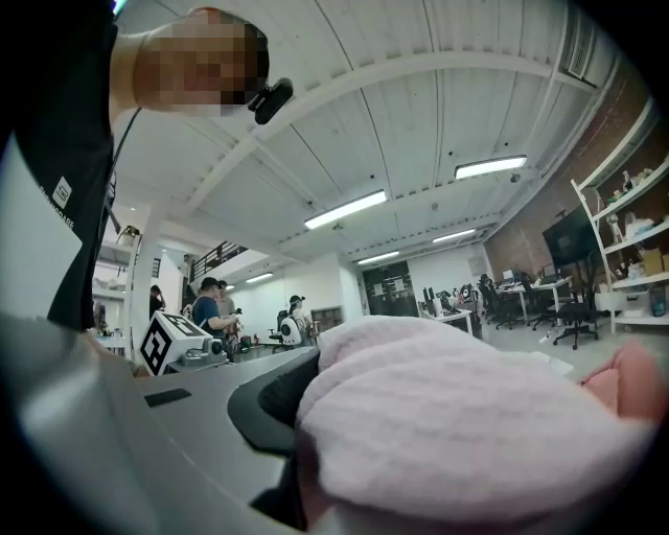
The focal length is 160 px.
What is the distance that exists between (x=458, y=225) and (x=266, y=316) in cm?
713.0

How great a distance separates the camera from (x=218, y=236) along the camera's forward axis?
2.651 meters

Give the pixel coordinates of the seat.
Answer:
[629, 381]

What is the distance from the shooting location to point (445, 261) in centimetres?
521.0

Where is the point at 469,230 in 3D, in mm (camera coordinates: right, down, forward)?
(3955, -1184, 3793)

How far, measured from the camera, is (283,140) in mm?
1473

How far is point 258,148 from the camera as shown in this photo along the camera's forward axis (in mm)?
1495

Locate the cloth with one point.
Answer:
(448, 418)

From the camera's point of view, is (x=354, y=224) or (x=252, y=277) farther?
(x=252, y=277)

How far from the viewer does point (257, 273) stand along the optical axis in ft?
17.559

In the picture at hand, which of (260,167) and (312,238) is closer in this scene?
(260,167)

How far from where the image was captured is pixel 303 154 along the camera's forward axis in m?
1.708

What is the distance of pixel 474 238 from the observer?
15.866 ft

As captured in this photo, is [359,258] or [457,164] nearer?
[457,164]

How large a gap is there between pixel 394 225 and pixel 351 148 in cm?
256.1

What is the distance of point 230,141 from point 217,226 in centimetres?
173.5

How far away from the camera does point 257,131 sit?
3.728 ft

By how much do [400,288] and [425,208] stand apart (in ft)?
10.299

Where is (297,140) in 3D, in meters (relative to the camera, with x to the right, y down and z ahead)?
(-0.460, -1.519, 1.510)
